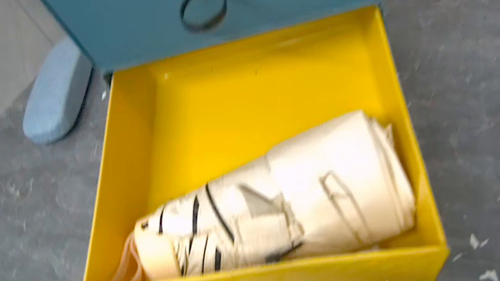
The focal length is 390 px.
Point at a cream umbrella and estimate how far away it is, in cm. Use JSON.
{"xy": [293, 197], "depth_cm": 20.9}
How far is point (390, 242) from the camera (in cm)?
22.1
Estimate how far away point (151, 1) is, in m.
0.222
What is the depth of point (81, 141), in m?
0.469
